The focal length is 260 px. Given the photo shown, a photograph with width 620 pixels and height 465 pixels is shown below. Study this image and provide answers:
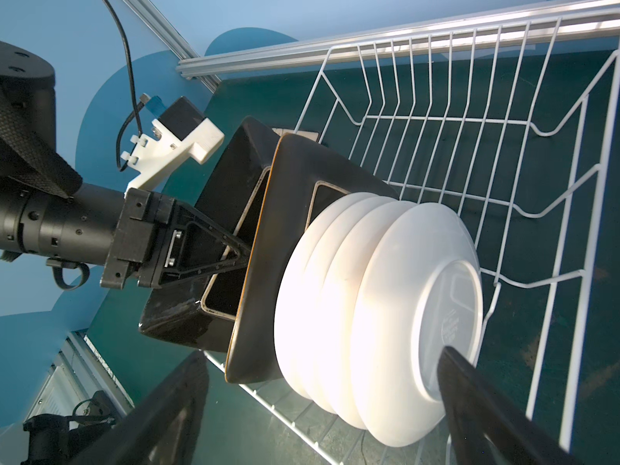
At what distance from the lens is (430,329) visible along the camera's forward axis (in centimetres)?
20.3

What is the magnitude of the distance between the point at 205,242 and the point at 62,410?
0.658m

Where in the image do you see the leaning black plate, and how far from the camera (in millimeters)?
(178,318), 243 millimeters

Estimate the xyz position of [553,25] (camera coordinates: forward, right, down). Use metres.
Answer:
(0.272, 0.273, -0.215)

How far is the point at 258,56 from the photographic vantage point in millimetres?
537

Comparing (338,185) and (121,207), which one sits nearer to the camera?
(121,207)

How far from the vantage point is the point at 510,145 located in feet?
1.075

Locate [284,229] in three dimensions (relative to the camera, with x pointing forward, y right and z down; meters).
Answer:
(0.217, -0.021, -0.003)

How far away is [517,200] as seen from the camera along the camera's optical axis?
30.9 cm

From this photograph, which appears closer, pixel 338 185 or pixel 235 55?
pixel 338 185

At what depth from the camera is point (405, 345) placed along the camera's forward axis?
0.190m

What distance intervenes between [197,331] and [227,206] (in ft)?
0.374

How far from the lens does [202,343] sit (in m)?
0.261

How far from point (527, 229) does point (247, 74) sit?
629 millimetres

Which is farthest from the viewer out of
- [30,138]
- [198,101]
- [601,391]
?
[198,101]

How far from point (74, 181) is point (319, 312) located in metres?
0.194

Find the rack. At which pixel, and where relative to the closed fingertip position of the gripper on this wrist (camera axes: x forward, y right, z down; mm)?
(466, 121), offset (264, 224, -195)

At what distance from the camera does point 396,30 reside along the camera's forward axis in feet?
1.195

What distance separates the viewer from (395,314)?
7.38 inches
